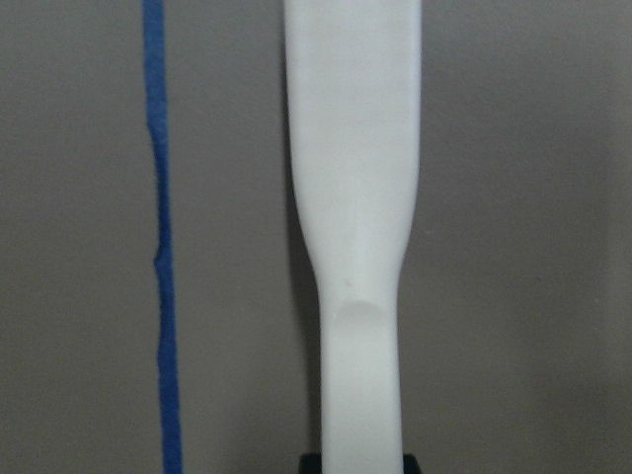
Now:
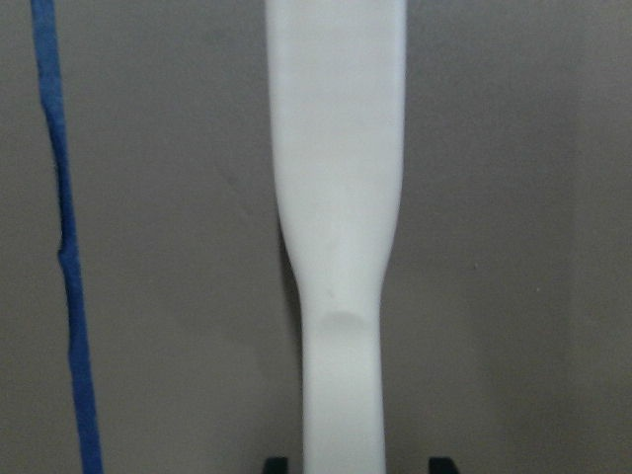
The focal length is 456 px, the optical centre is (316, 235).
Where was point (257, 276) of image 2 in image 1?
hidden
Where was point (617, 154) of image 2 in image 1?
out of view
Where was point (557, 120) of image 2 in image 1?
out of view
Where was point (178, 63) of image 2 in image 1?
hidden
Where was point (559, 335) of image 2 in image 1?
out of view
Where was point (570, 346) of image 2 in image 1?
out of view
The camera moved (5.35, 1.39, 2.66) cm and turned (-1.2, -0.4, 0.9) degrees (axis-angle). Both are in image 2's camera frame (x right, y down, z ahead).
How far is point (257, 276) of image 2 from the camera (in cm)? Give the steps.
Match in image 1: hidden, so can't triangulate
Estimated depth ≈ 19.8 cm
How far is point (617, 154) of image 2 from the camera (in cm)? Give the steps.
Match in image 1: out of view, so can't triangulate
Estimated depth ≈ 18.6 cm
